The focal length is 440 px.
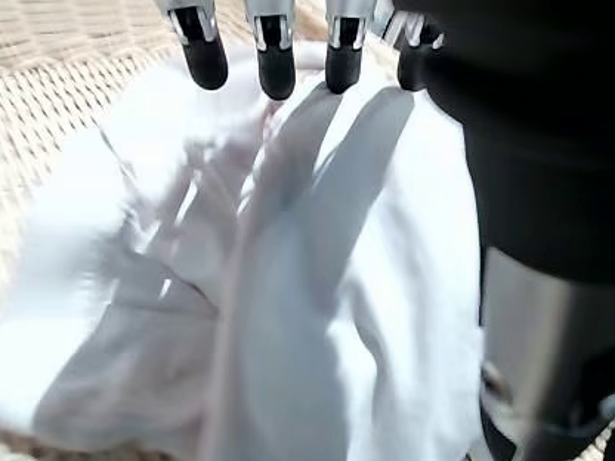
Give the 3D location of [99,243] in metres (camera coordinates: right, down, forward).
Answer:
(-0.085, 0.005, 0.177)

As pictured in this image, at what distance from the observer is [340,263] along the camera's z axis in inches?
6.06

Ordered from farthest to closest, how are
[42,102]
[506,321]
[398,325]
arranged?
1. [42,102]
2. [398,325]
3. [506,321]

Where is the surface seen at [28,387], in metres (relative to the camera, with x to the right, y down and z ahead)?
(-0.088, 0.050, 0.141)

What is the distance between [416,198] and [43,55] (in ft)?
0.722

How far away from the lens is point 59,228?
0.553 ft

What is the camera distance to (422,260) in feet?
0.516

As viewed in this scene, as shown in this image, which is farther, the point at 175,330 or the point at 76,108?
the point at 76,108

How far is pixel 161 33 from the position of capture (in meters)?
0.272

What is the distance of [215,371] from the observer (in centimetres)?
14.1

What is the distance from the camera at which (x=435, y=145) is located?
0.505 feet

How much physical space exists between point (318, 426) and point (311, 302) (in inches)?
1.44

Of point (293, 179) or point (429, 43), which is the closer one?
point (429, 43)

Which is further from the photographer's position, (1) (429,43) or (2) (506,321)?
(1) (429,43)

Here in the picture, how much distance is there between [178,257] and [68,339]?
4.8cm

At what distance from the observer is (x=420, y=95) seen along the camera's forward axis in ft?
0.525

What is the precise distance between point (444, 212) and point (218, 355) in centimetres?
8.9

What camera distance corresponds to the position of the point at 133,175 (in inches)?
7.36

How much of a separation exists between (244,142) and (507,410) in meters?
0.146

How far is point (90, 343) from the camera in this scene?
158mm

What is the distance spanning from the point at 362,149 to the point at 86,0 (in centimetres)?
19.9

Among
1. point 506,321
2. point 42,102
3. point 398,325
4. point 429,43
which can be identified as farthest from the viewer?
point 42,102

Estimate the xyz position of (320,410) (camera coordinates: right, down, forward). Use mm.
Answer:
(4, 54, 140)
